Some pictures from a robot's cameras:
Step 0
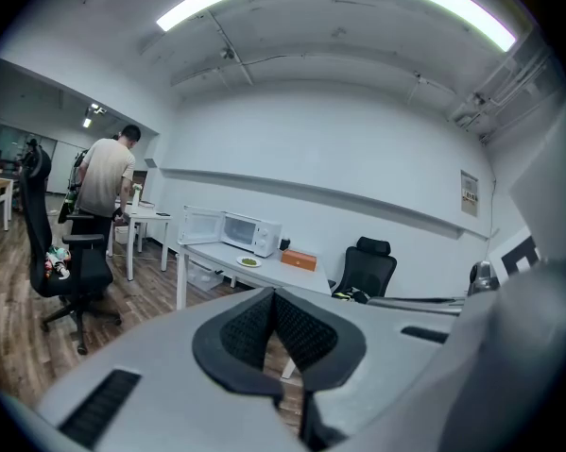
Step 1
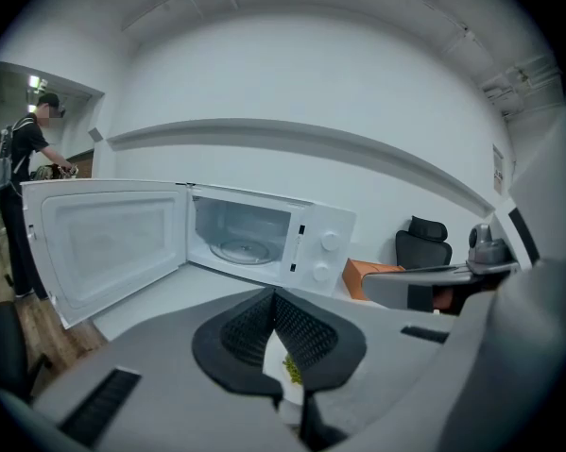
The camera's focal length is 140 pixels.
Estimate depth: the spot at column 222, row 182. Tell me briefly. Around 1.03 metres.
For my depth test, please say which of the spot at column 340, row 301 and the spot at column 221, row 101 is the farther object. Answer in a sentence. The spot at column 221, row 101 is further.
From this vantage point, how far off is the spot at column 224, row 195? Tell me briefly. Looks like 0.34 metres.
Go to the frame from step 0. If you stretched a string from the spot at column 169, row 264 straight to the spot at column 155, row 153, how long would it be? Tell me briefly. Close to 2.04 metres.
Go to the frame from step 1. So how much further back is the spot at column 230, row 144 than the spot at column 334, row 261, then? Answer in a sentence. Depth difference is 0.65 metres.
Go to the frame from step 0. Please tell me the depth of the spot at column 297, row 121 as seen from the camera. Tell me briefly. Estimated at 1.52 metres.
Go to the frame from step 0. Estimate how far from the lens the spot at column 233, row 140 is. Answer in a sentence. That's 1.70 metres.
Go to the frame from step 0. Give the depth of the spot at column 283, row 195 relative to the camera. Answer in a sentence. The camera is 1.71 metres from the spot at column 283, row 195.
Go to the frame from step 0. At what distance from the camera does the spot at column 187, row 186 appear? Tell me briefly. Approximately 2.04 metres.
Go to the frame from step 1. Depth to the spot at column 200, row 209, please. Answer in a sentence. The spot at column 200, row 209 sits about 0.43 metres away.
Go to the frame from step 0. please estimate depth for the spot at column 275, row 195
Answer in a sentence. The spot at column 275, row 195 sits about 1.73 metres away.
